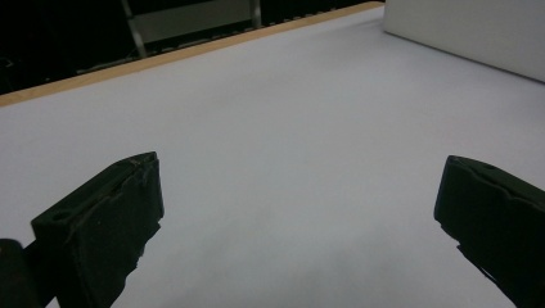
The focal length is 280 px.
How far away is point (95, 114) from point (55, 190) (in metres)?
0.116

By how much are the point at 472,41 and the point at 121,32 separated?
2.090 m

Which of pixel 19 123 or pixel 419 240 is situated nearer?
pixel 419 240

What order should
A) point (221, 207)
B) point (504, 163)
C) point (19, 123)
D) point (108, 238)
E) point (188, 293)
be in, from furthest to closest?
point (19, 123), point (504, 163), point (221, 207), point (188, 293), point (108, 238)

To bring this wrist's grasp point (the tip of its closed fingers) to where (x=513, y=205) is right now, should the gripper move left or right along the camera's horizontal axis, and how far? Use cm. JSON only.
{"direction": "right", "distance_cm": 4.6}

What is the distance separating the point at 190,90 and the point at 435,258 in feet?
0.985

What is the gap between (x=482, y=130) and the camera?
26.1cm

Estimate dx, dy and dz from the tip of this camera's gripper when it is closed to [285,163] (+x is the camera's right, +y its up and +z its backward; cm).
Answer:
(0.2, 0.0, -12.4)

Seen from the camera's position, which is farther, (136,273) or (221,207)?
(221,207)

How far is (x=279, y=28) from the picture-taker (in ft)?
1.839

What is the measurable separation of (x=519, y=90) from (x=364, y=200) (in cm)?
25.9

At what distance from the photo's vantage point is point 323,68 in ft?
1.225

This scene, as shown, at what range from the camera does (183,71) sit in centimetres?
38.7

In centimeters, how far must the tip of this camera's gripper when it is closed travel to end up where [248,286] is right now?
8.7

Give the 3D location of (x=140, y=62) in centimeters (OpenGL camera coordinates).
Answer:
(-22.4, 15.7, -47.2)

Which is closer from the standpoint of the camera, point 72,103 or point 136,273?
point 136,273

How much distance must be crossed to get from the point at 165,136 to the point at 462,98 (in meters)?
0.318

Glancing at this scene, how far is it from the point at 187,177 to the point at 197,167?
0.013 metres

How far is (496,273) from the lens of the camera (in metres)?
0.070

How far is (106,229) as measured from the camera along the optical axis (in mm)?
63

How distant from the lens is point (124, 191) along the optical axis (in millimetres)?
70

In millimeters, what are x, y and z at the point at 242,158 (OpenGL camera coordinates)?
(-27, -3, -245)

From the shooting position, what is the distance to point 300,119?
285mm

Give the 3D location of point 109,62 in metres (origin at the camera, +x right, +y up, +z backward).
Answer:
(-1.148, 0.653, -1.956)

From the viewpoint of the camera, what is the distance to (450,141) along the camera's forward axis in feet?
0.821

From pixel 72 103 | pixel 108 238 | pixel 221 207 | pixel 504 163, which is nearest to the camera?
pixel 108 238

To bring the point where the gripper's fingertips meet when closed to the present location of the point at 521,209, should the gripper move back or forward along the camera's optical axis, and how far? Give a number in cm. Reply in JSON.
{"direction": "back", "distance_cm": 5.1}
